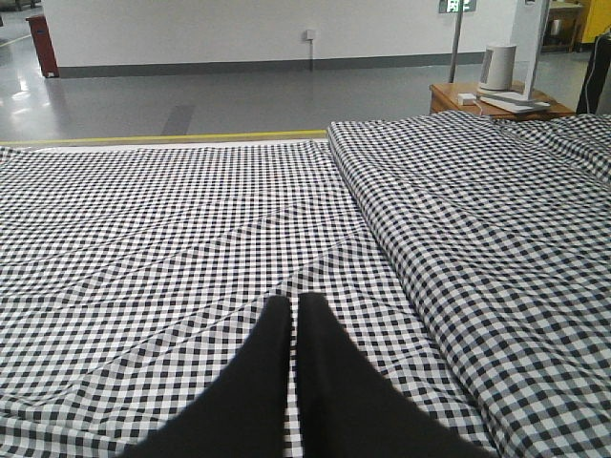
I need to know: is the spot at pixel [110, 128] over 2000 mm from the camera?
Yes.

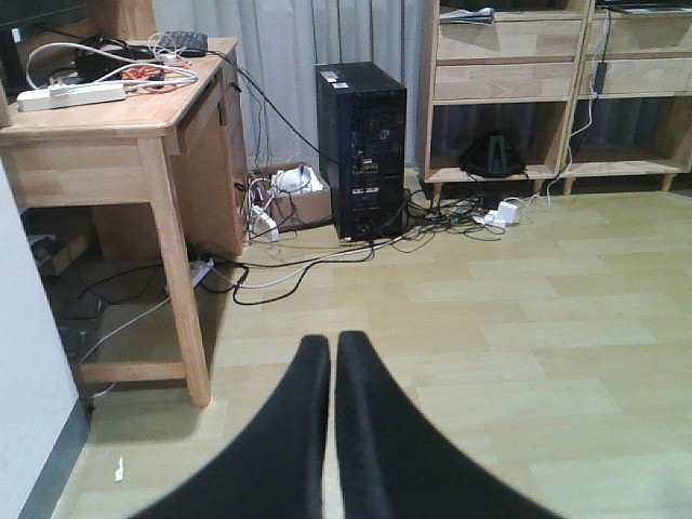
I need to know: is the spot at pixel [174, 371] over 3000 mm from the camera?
No.

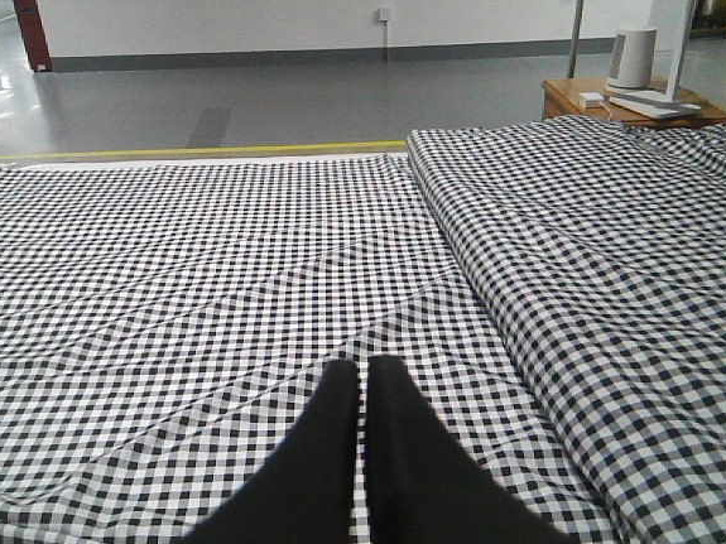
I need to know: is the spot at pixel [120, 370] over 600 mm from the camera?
Yes.

